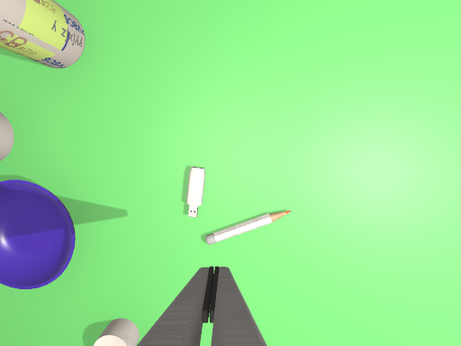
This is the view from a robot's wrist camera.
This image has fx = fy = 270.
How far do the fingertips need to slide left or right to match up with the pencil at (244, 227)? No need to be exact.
right by 2 cm
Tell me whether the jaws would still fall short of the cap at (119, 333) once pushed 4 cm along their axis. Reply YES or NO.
YES
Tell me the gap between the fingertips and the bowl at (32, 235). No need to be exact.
23 cm
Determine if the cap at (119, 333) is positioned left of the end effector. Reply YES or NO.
YES
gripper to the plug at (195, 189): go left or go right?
left
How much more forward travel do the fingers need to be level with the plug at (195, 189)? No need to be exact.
11 cm
